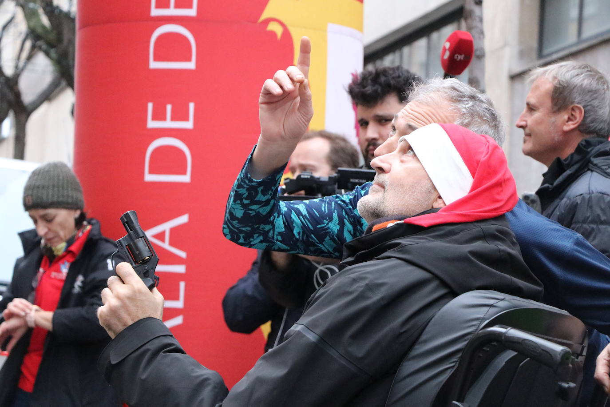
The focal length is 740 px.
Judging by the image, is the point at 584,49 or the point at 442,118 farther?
the point at 584,49

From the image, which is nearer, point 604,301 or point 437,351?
point 437,351

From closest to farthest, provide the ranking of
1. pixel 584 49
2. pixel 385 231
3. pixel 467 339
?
pixel 467 339, pixel 385 231, pixel 584 49

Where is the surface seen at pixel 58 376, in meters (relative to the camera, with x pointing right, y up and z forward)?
(-1.24, -0.87, 3.70)

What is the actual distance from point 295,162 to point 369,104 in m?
0.49

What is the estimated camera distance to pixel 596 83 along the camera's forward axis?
3.37 m

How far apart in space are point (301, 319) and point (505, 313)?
0.46 m

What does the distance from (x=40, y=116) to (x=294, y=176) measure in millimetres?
24457

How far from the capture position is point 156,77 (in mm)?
4285

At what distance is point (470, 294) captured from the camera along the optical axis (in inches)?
64.9

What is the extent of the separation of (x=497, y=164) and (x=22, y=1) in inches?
473

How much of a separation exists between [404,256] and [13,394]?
279cm

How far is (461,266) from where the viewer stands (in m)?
1.71

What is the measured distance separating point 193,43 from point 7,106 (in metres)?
12.5

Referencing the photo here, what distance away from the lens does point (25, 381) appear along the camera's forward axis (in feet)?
12.5

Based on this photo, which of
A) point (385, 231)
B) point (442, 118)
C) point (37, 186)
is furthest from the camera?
point (37, 186)

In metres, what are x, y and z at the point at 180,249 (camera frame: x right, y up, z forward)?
(-0.71, -0.26, 4.20)

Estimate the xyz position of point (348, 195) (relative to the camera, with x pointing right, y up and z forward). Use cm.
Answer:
(16, 3, 268)

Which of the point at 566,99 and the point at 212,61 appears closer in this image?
the point at 566,99

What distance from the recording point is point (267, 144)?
2.32 metres

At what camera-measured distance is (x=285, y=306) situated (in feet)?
10.9

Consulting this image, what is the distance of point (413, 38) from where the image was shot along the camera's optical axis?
40.0ft

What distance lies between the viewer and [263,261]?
10.5 ft
